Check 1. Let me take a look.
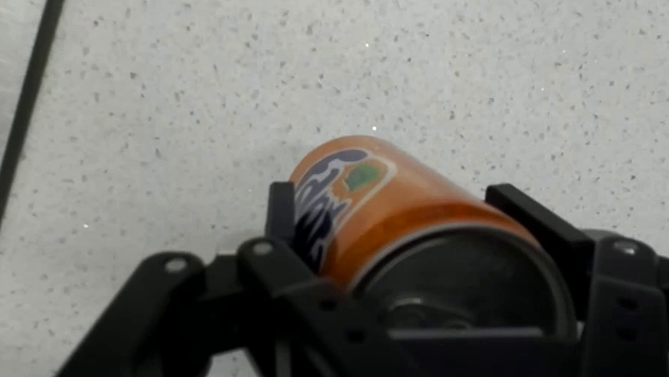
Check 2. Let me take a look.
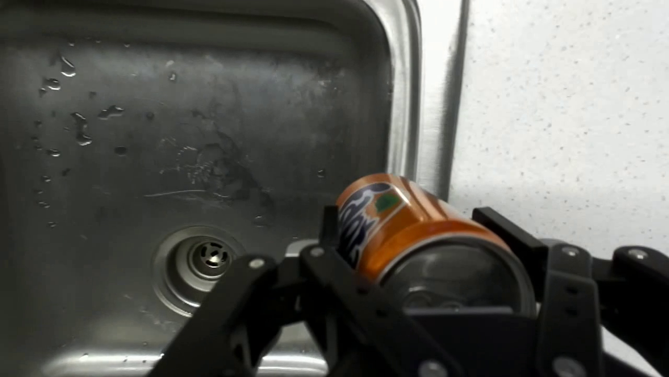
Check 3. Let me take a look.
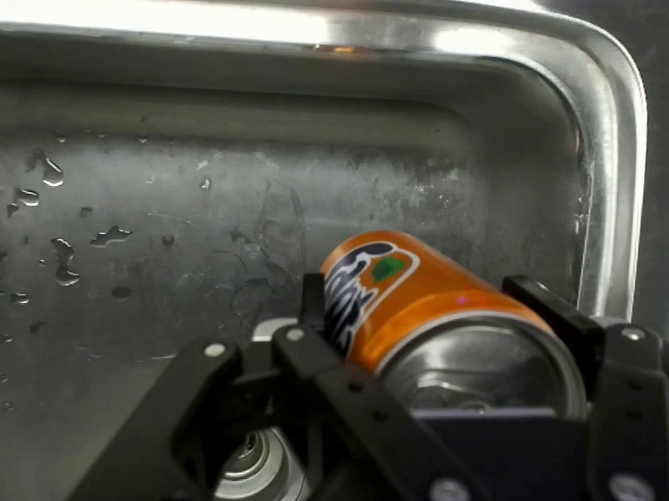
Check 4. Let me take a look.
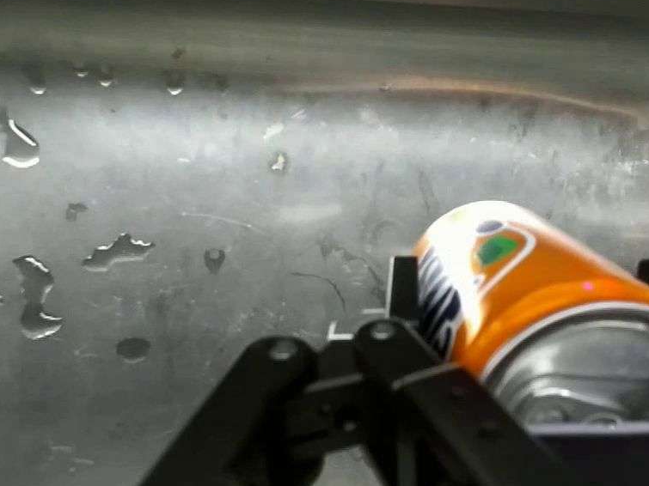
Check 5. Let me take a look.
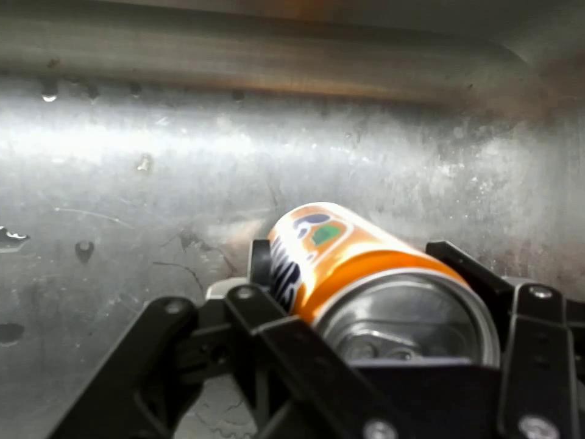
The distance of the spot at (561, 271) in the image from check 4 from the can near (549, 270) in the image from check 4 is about 0.1 in.
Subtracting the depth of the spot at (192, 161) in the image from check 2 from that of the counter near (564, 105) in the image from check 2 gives -4.3 in.
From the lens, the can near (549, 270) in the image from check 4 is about 4.9 in away.
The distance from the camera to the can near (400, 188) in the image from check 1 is 5.3 in.
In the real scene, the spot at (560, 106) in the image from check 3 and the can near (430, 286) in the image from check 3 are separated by 6.3 in, point to point.
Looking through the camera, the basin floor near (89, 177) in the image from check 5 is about 7.5 in away.
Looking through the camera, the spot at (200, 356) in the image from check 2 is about 3.2 in away.
